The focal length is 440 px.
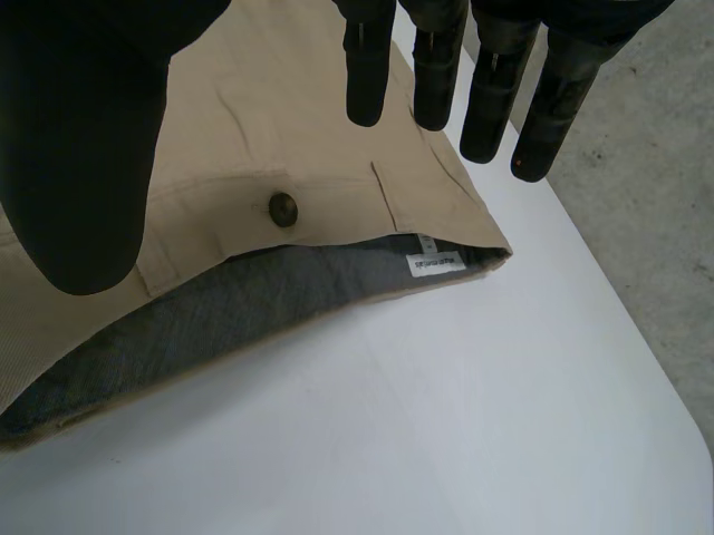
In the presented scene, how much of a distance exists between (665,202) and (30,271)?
27.74 inches

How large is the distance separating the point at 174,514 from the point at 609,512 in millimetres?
345

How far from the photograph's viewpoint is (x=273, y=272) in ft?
0.75

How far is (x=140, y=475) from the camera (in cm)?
15.1

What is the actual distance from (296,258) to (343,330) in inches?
1.88

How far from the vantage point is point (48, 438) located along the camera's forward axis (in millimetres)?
141

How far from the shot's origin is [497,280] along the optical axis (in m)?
0.39

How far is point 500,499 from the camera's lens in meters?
0.26

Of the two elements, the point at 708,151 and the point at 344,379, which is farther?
the point at 708,151

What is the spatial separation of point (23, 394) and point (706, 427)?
2.598 ft

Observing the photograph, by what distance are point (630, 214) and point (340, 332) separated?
0.57 m

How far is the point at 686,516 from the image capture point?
0.45m

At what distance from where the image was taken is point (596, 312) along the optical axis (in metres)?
0.54

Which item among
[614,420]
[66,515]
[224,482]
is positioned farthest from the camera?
[614,420]

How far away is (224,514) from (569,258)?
0.54 metres

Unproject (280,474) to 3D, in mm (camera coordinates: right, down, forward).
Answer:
(-30, 88, 182)

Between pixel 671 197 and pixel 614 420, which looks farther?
pixel 671 197

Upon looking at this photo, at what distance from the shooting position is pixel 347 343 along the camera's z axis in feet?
0.79

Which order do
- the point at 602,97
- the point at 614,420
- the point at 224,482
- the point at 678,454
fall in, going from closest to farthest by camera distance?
the point at 224,482 < the point at 614,420 < the point at 678,454 < the point at 602,97

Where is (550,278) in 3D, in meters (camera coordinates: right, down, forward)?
(0.220, 0.016, 0.488)

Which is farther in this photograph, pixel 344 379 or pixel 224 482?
pixel 344 379

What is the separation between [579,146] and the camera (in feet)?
2.13

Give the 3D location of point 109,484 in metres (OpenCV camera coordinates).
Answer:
(-0.081, 0.074, 0.145)
